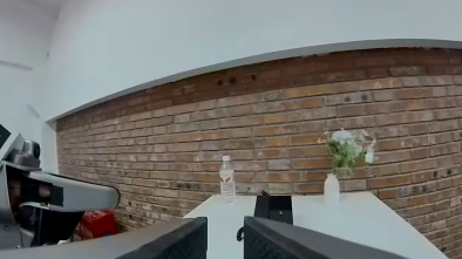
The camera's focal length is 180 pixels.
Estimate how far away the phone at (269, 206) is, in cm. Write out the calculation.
Real size: about 11.2 cm
Endpoints: (256, 204), (291, 210)
Size in the image = sqrt((291 - 256)^2 + (210 - 204)^2) = 36 px
Depth = focal length * real size / size in the image = 180 * 11.2 / 36 = 56.0 cm
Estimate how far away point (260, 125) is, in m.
0.898
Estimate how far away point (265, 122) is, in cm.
88.8
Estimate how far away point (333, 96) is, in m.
0.762
